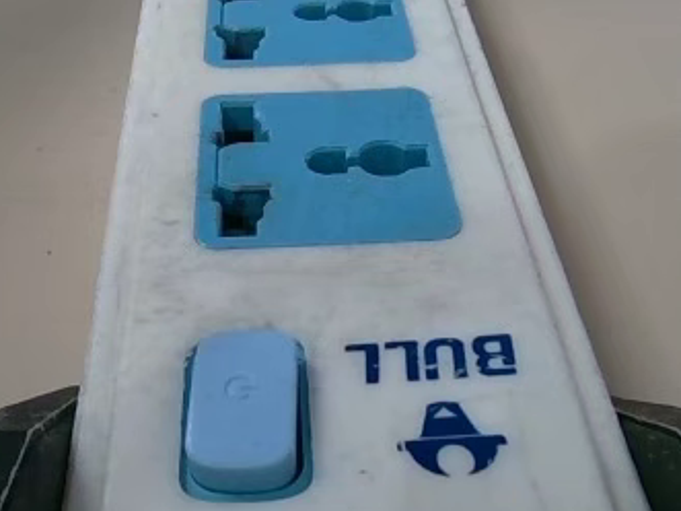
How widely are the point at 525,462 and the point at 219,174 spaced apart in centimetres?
5.4

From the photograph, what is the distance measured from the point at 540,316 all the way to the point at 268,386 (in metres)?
0.030

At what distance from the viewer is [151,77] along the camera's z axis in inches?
4.86

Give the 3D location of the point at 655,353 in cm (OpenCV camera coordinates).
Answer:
(5.1, 1.6, 13.6)

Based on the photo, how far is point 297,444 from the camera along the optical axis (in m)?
0.076

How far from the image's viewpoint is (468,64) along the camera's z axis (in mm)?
127

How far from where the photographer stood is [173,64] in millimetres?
125

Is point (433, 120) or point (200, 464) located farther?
point (433, 120)

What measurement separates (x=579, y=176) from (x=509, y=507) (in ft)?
0.356

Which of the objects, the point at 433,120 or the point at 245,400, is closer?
the point at 245,400

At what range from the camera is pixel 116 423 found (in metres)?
0.078

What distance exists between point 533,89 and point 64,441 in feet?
0.469

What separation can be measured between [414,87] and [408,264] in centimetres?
3.8

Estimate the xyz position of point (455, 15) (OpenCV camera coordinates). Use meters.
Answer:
(0.018, -0.039, 0.138)

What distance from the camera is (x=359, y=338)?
86 millimetres

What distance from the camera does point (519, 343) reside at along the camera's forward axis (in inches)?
3.35

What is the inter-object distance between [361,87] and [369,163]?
14mm

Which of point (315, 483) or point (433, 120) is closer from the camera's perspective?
point (315, 483)

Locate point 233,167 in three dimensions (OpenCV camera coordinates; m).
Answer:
(-0.014, -0.011, 0.107)

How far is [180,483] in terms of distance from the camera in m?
0.073

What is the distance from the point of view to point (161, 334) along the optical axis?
8.6cm
